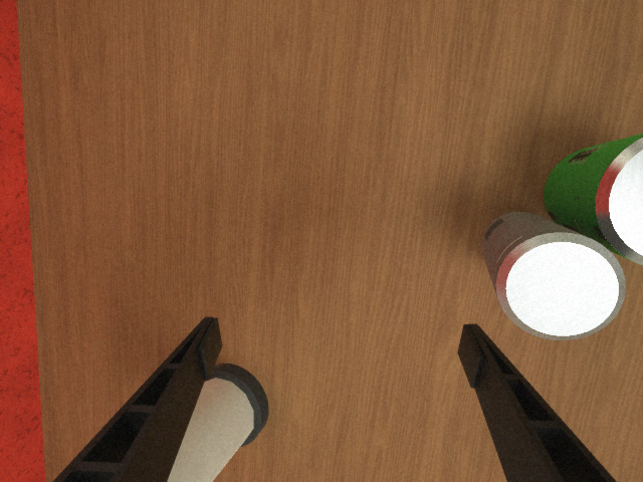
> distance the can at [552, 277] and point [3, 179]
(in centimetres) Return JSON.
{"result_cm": 58.5}
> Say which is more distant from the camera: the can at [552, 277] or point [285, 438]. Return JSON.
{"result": "point [285, 438]"}
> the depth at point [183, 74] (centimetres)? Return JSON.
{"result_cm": 37.7}
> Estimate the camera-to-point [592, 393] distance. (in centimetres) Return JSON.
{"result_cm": 29.3}
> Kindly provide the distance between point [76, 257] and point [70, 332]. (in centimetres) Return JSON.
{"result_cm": 10.9}
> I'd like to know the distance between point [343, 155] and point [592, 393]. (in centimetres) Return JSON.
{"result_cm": 28.2}
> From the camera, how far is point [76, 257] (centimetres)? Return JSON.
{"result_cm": 47.2}
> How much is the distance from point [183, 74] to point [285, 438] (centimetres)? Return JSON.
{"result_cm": 40.0}
